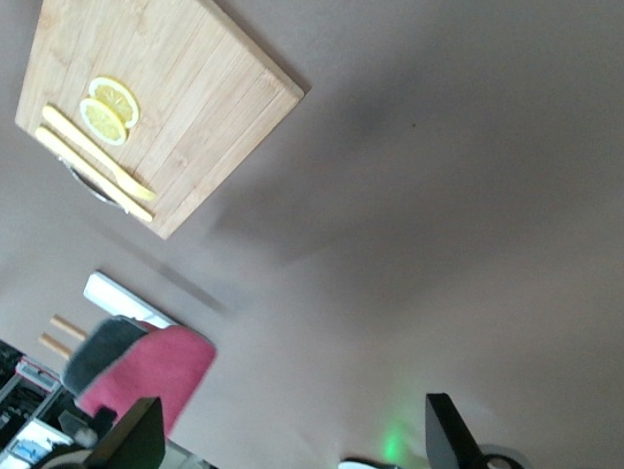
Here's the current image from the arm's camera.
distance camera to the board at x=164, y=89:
44.7 centimeters
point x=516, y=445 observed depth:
69.4 centimeters
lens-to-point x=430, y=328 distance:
57.8 centimeters
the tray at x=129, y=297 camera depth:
79.4 centimeters
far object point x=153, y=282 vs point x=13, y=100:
point x=153, y=282
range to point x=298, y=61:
39.6 centimeters
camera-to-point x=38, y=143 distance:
60.0 centimeters
